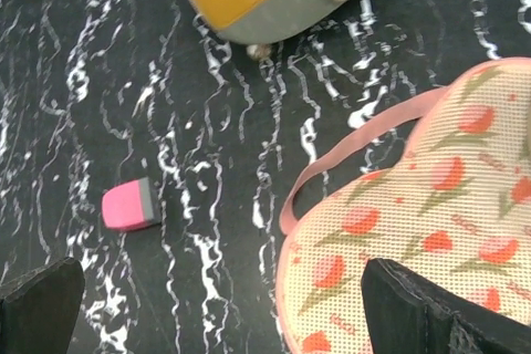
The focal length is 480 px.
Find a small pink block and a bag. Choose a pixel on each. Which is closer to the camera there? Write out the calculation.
Small pink block: at (131, 204), depth ≈ 45.5 cm
Bag: at (450, 212), depth ≈ 36.1 cm
Comparison: 36.1 < 45.5
Closer to the camera: bag
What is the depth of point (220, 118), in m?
0.479
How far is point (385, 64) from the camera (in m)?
0.451
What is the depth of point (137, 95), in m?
0.509
